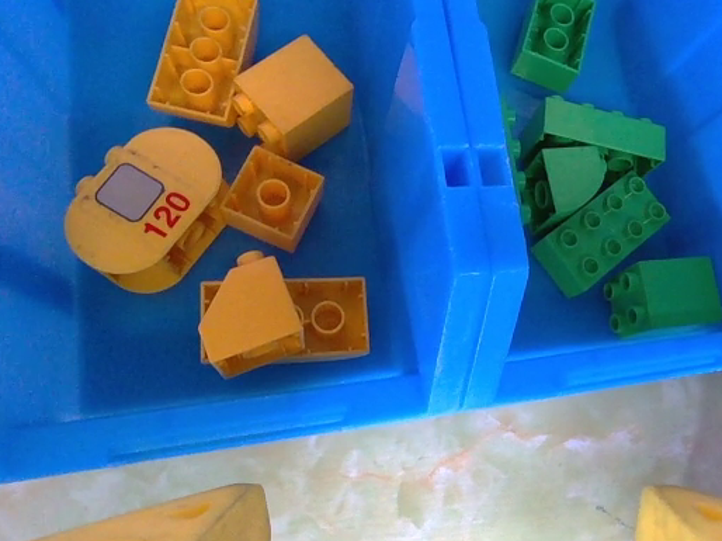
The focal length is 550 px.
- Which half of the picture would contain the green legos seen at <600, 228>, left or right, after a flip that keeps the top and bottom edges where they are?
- Left.
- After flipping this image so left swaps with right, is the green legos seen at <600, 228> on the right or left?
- Left.
